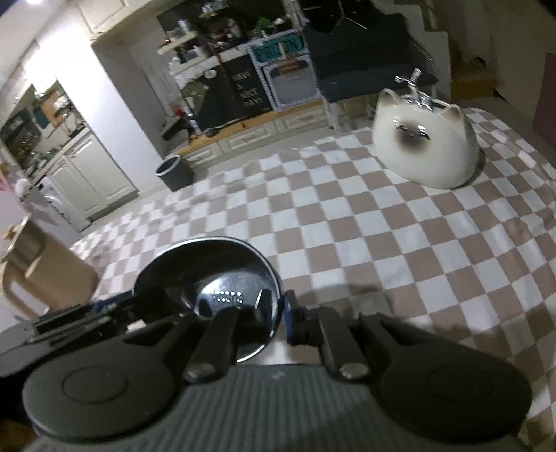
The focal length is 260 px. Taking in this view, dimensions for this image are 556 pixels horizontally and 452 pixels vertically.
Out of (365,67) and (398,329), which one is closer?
(398,329)

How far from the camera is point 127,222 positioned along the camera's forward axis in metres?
0.548

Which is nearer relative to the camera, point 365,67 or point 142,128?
point 365,67

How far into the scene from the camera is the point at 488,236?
24.8 centimetres

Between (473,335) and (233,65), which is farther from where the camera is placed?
(233,65)

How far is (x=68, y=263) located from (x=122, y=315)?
0.413 metres

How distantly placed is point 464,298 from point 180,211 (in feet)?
1.618

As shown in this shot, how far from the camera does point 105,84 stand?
54.07 inches

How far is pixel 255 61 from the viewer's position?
1.503 meters

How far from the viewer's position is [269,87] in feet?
5.467

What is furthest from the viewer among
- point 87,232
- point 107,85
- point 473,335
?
point 87,232

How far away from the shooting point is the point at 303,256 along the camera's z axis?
0.331 meters

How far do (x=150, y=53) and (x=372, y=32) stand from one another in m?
1.808

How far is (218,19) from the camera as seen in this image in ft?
4.404

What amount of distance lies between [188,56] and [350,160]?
178.6 centimetres

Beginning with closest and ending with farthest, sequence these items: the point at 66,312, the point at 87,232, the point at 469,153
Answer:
the point at 66,312
the point at 469,153
the point at 87,232

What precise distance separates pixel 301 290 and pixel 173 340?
0.800 feet

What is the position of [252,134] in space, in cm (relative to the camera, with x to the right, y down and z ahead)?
(-21.3, -80.4, 192.9)

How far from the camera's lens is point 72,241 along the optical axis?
102.3cm

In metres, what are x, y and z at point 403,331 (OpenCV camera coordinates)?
(0.040, 0.031, 0.073)

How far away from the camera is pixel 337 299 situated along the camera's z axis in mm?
278

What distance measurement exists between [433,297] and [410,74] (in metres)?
1.756

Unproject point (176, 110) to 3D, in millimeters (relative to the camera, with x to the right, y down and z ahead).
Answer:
(-943, -1162, 2049)
